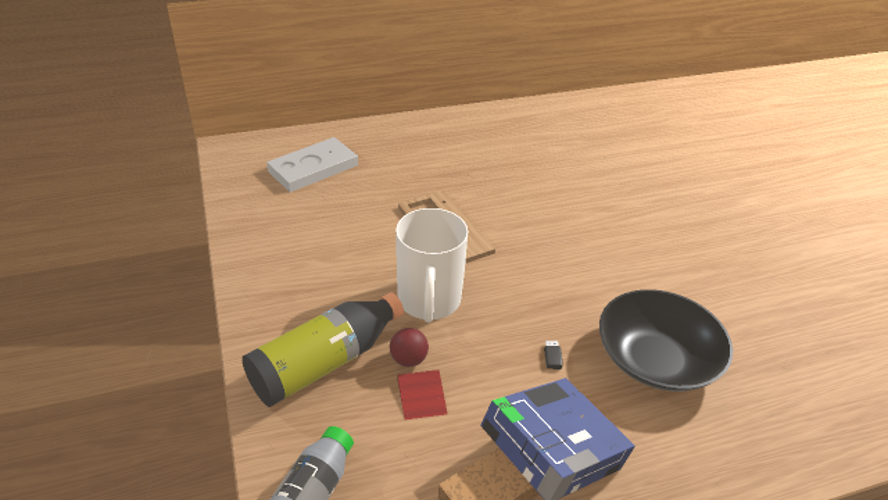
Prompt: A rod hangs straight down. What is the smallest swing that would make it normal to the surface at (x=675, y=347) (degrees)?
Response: 1

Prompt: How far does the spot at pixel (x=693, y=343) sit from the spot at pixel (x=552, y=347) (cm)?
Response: 16.4

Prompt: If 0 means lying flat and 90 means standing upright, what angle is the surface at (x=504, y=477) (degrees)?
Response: 0

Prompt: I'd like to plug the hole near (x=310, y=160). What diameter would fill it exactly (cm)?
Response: 3.2

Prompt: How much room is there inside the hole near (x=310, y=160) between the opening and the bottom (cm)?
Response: 0.4

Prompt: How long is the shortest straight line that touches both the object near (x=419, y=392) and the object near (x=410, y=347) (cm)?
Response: 0.7

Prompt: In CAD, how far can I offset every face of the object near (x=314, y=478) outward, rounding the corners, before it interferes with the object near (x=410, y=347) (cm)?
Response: 11.1

